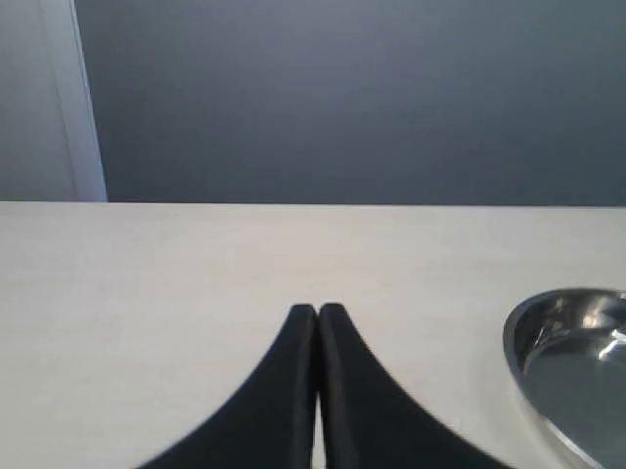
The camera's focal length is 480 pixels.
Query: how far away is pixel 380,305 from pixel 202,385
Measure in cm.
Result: around 19.5 centimetres
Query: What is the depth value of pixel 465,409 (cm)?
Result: around 37.2 centimetres
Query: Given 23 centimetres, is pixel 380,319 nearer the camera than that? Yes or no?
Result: no
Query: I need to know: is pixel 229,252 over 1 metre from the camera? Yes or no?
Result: no
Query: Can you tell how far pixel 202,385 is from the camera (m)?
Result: around 0.385 metres
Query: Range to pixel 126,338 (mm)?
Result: around 434 millimetres
